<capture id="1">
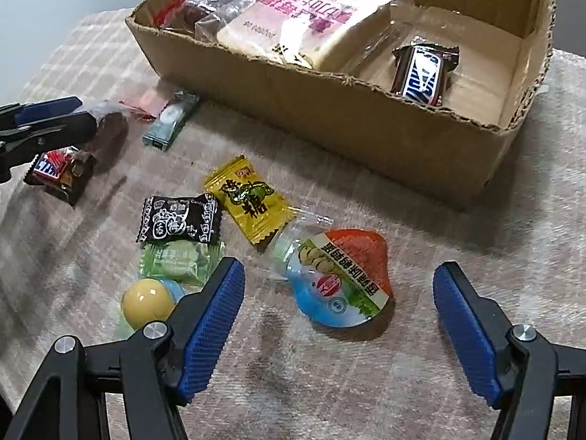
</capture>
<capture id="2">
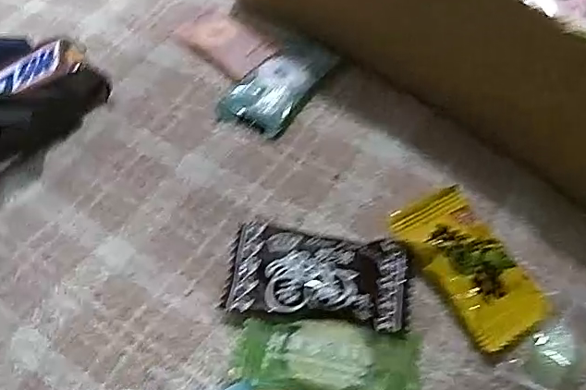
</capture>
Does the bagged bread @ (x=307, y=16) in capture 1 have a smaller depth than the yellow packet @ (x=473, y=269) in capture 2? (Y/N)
N
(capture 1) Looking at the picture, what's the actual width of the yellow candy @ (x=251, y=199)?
about 25 millimeters
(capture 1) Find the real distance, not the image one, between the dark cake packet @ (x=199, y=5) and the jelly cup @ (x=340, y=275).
about 212 millimeters
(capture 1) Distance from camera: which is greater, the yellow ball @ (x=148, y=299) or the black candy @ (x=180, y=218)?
the black candy
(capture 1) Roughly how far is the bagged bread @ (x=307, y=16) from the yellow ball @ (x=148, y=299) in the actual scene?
about 177 millimeters
